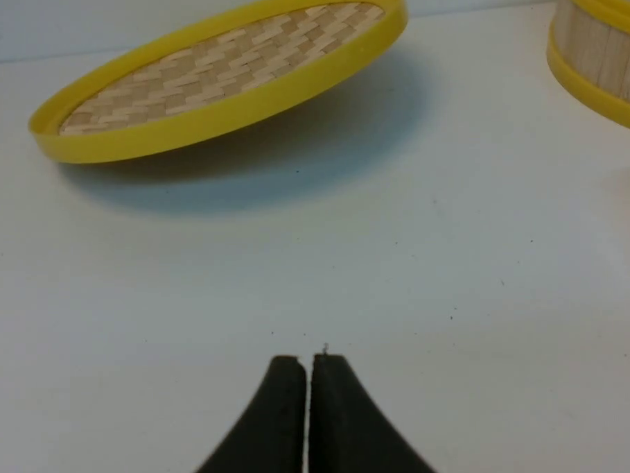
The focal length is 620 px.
Q: If I'm looking through this camera, how far away is the surface at [543, 66]? Roughly is fine.
A: 48 cm.
Q: Work out how far the surface at [515, 384] is from the camera's viewpoint. Roughly is fine.
A: 27 cm.
Q: Does the surface at [66, 435] lie beyond 18 cm of the camera? Return a boolean.
A: True
Q: camera to the surface at [324, 23] distance pls
Roughly is fine.
A: 45 cm.
